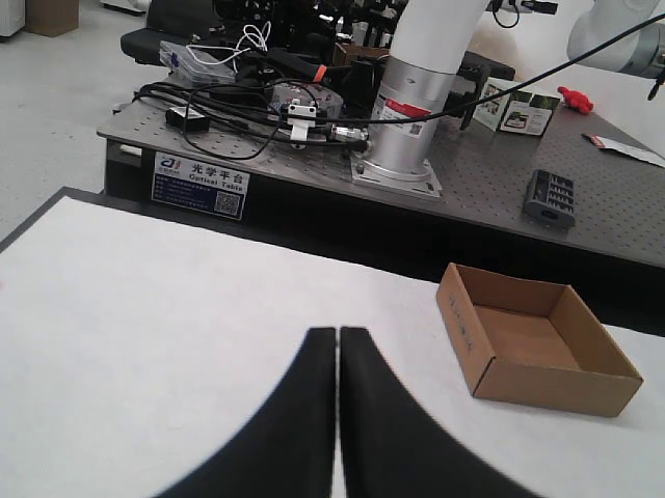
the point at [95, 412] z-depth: 349 millimeters.
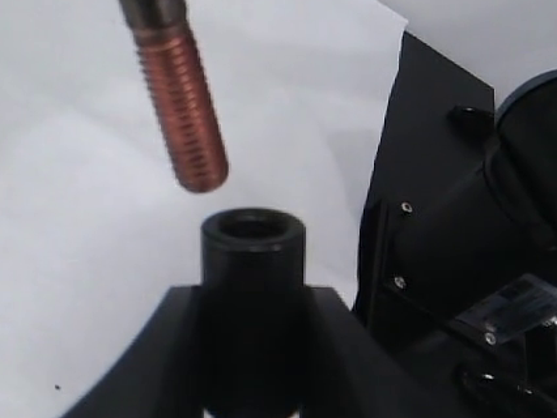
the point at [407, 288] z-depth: 397 millimeters.
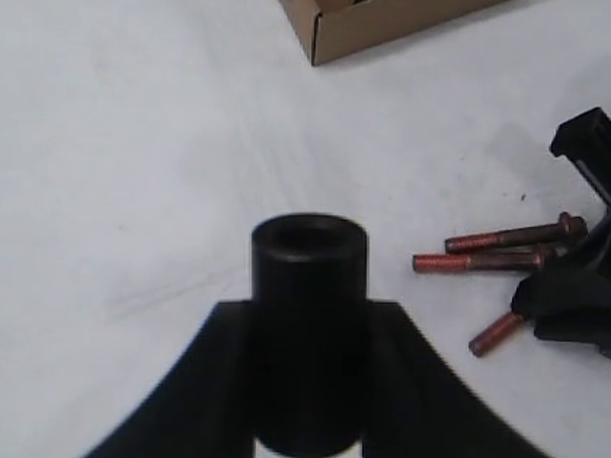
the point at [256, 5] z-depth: 437 millimeters.
